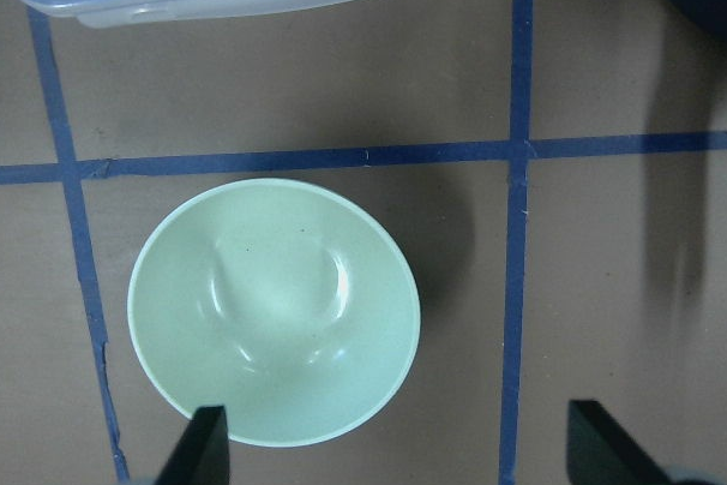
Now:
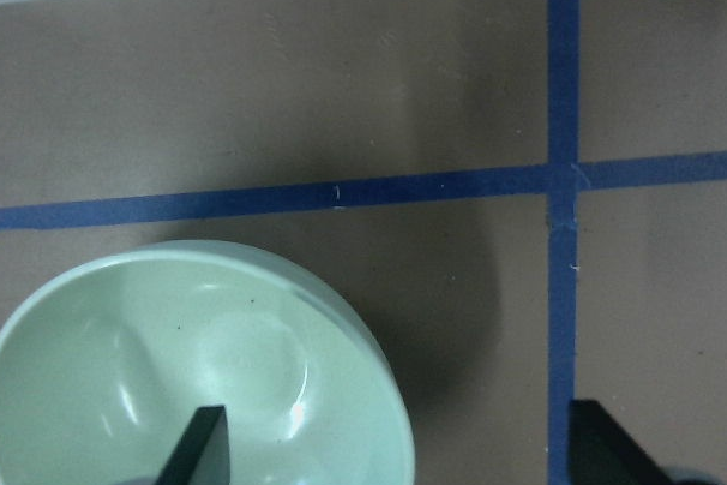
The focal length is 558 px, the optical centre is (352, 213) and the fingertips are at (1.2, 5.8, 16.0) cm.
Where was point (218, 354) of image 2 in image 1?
[274, 271]
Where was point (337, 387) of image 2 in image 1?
[361, 291]
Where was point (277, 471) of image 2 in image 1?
[312, 356]
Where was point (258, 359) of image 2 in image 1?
[302, 274]
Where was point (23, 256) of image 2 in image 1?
[135, 195]
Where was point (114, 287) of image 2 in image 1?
[216, 213]
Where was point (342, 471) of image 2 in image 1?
[362, 351]
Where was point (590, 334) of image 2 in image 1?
[535, 259]
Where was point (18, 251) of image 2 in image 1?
[131, 191]
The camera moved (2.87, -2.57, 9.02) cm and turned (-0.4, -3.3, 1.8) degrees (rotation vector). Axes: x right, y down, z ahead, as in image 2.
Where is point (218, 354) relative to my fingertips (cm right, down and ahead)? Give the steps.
In image 1: (274, 271)
Lens distortion: small
Corrected for the turn = (274, 271) rotated by (0.4, 3.3, -1.8) degrees = (308, 269)
Disparity in x = 308 − 218 = 90 px
Pixels from centre = 308 − 352 = -44 px
Depth = (focal length × move right − pixels from centre × move ahead) ÷ disparity = (558 × 2.87 − (-44) × 9.02) ÷ 90 = (1601.46 − (-396.88)) ÷ 90 = 1998.34 ÷ 90 = 22.2 cm
Right of the camera = (x − centre x) × depth ÷ focal length = (218 − 352) × 22.2 ÷ 558 = -5.3 cm
Down from the camera = (y − centre y) × depth ÷ focal length = (354 − 213) × 22.2 ÷ 558 = 5.6 cm
From the fingertips = (right, down, depth) − fingertips = (-5.3, 5.6, 22.2) − (1.2, 5.8, 16.0) = (-6.5, -0.2, 6.2) cm
If I closed now, would that point be between the fingertips? no
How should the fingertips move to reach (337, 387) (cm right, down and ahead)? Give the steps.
In image 1: (361, 291)
Lens distortion: small
Corrected for the turn = (361, 291) rotated by (0.4, 3.3, -1.8) degrees = (396, 286)
Disparity in y = 286 − 387 = -101 px
Pixels from centre = 286 − 213 = 73 px
Depth = (focal length × move down − pixels from centre × move ahead) ÷ disparity = (558 × (-2.57) − 73 × 9.02) ÷ (-101) = (-1434.06 − 658.46) ÷ (-101) = -2092.52 ÷ (-101) = 20.7 cm
Right of the camera = (x − centre x) × depth ÷ focal length = (337 − 352) × 20.7 ÷ 558 = -0.6 cm
Down from the camera = (y − centre y) × depth ÷ focal length = (387 − 213) × 20.7 ÷ 558 = 6.5 cm
From the fingertips = (right, down, depth) − fingertips = (-0.6, 6.5, 20.7) − (1.2, 5.8, 16.0) = (-1.8, 0.7, 4.7) cm
If I closed now, would that point be between the fingertips? no
